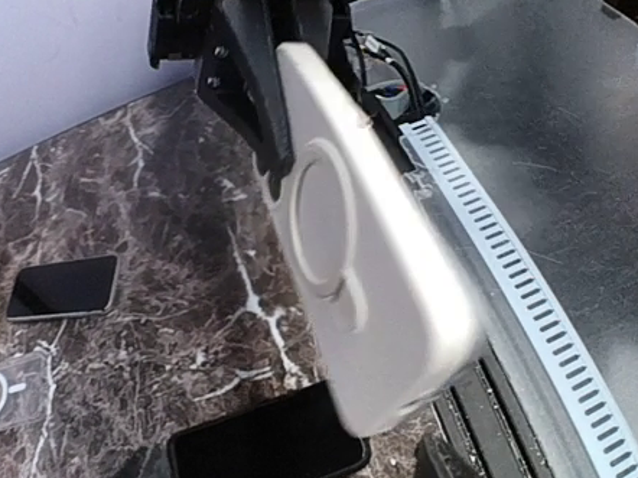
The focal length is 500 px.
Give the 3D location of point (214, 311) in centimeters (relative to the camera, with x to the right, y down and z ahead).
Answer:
(-9.4, 6.6, 44.0)

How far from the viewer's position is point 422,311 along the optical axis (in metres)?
0.123

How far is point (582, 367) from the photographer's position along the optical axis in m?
0.336

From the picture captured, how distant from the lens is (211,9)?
0.202 m

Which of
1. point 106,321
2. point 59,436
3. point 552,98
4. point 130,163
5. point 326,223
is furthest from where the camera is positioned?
point 130,163

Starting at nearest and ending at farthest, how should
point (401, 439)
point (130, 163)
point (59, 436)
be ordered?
1. point (401, 439)
2. point (59, 436)
3. point (130, 163)

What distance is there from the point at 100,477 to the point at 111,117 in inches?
20.34

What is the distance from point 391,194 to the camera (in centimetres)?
14.3

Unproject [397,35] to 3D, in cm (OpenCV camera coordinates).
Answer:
(11.3, -28.2, 64.7)

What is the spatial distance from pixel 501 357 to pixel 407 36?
46.6 centimetres

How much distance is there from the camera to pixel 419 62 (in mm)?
597

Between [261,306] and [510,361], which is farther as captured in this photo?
[261,306]

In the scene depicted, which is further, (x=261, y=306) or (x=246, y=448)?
(x=261, y=306)

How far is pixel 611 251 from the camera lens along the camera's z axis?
38.5cm

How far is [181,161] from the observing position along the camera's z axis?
57.8 centimetres

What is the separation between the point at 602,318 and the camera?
0.354 m

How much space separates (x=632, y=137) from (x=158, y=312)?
52.0 centimetres

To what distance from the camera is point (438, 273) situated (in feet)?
0.415

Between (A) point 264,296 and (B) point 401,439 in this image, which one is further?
(A) point 264,296

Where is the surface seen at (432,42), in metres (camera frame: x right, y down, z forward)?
(0.156, -0.261, 0.620)

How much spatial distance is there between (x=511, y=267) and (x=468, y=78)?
0.268 m

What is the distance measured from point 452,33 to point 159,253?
0.476 meters

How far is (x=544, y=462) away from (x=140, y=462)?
0.317 meters
